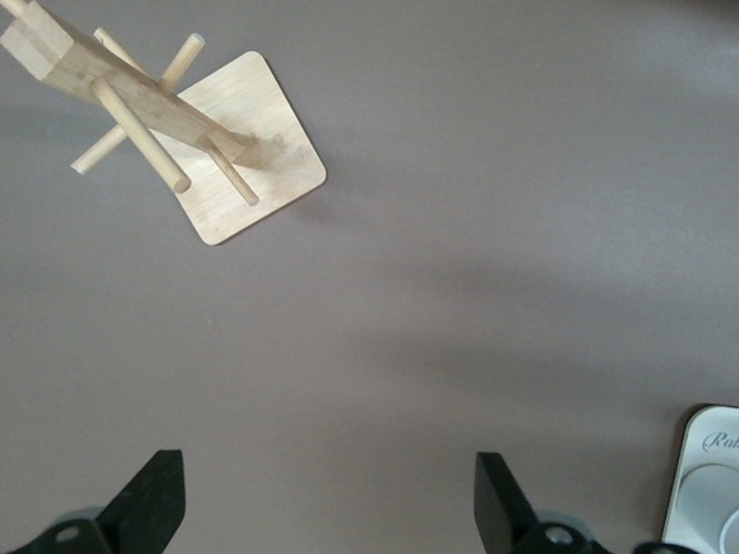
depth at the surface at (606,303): 0.581 m
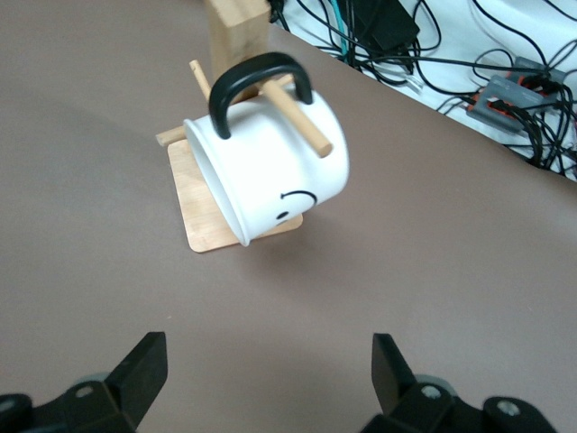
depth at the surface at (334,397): 0.468 m
